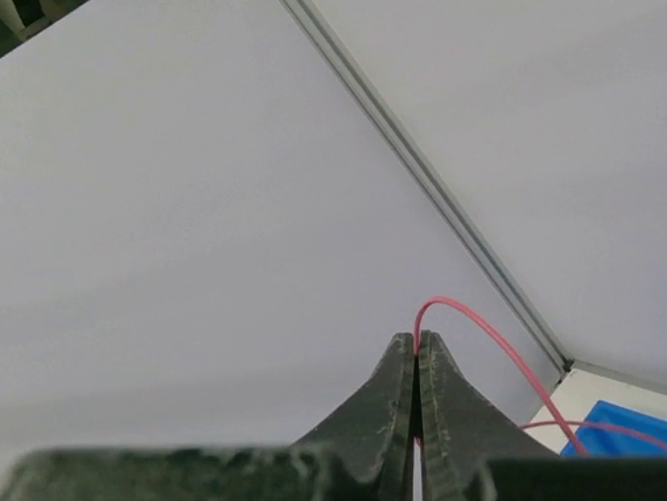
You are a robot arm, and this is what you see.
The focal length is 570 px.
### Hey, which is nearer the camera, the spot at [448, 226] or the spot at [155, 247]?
the spot at [155, 247]

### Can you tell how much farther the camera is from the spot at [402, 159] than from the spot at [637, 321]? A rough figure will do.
154 mm

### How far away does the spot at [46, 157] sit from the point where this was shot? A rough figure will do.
774 mm

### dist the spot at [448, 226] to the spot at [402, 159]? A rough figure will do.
141 mm

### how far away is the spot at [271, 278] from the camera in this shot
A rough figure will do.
870 mm

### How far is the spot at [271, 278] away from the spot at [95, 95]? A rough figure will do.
329 mm

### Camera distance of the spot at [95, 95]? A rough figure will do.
788 mm

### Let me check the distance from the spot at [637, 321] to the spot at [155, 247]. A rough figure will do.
697 mm

